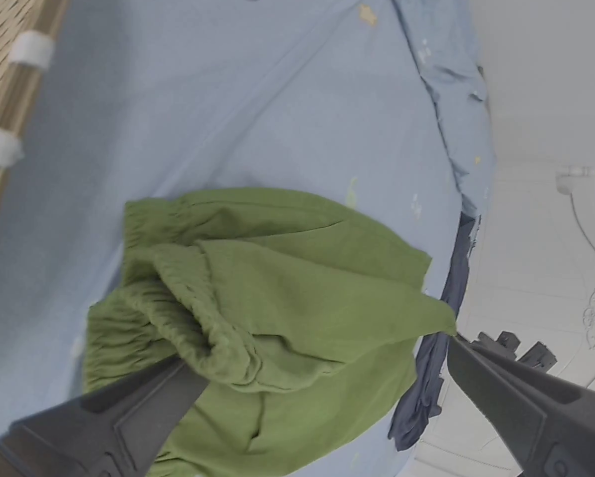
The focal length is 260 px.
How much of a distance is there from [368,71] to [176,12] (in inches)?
8.85

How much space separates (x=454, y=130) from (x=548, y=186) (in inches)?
35.39

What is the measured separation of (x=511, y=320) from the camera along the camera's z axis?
774mm

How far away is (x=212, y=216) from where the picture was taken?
0.482ft

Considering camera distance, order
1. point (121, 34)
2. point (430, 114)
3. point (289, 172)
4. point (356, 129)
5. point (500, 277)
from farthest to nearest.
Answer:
point (500, 277) → point (430, 114) → point (356, 129) → point (289, 172) → point (121, 34)

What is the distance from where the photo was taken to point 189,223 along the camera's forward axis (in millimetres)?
138

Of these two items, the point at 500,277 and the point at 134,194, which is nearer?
the point at 134,194

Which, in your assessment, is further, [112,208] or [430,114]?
[430,114]

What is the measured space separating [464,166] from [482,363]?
2.186 feet

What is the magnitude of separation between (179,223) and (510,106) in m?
1.88

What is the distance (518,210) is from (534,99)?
80.3 cm

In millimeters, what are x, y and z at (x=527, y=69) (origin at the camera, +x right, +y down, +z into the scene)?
(1241, -915, 894)

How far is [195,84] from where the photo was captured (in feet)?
0.45

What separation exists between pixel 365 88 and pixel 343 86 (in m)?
0.05

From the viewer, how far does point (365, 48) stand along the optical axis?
252 mm

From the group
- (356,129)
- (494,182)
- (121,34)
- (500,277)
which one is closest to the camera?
(121,34)

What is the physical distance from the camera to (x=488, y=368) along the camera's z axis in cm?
6.4

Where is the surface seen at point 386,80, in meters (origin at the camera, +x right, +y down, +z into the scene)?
(0.115, -0.211, 0.295)

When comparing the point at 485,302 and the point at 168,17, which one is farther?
the point at 485,302

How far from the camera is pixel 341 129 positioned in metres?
0.24

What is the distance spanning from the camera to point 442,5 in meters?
0.31

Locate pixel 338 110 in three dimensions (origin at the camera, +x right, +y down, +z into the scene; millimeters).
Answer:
(39, -126, 234)

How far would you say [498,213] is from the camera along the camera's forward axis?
981mm
